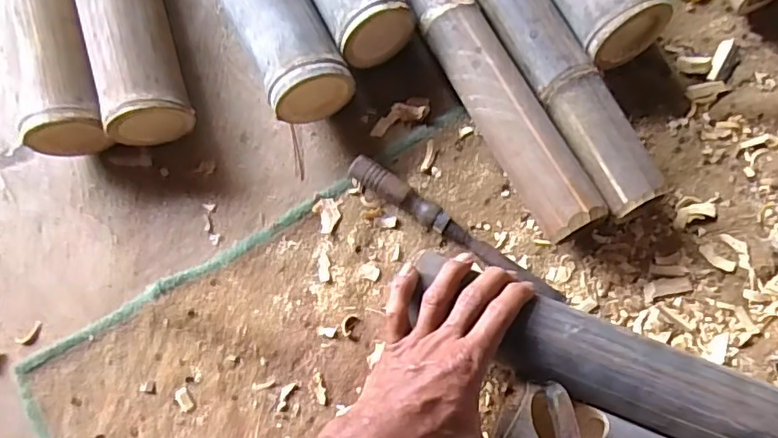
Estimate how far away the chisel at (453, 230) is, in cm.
53.5
